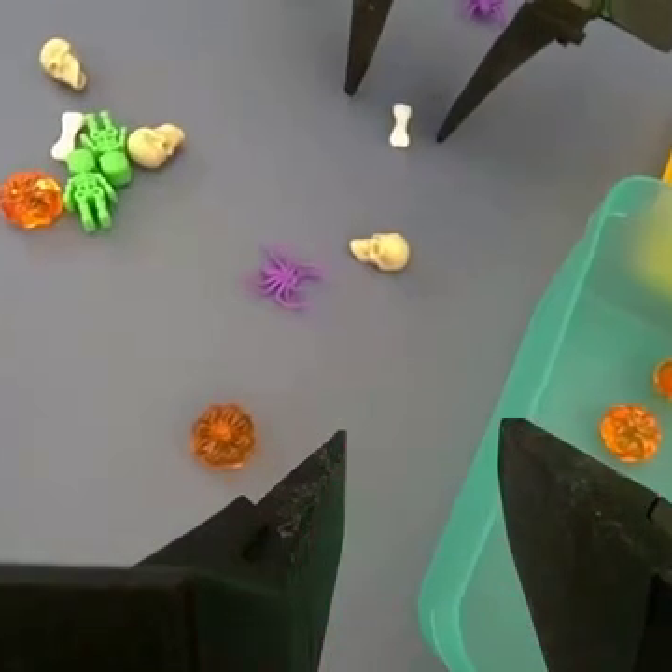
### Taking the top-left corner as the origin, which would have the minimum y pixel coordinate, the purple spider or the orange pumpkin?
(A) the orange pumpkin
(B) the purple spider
B

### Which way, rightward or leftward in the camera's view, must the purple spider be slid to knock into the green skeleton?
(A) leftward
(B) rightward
A

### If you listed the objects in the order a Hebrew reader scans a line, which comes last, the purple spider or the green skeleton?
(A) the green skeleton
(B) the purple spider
A

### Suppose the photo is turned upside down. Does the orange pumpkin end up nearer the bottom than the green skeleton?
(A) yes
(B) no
B

